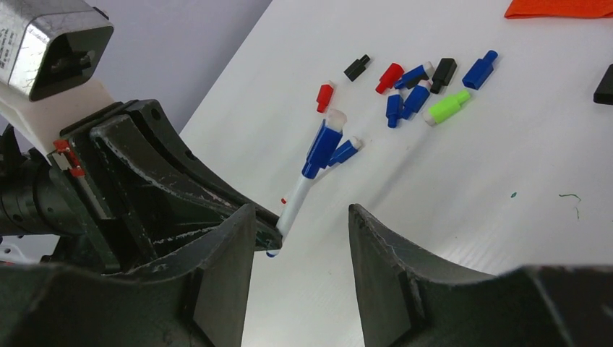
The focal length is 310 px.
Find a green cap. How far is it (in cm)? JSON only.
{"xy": [445, 108], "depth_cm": 27.2}
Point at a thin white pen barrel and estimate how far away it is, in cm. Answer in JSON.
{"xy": [305, 183], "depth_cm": 18.3}
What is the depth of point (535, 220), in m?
0.208
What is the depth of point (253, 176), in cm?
43.4
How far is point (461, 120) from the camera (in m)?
0.270
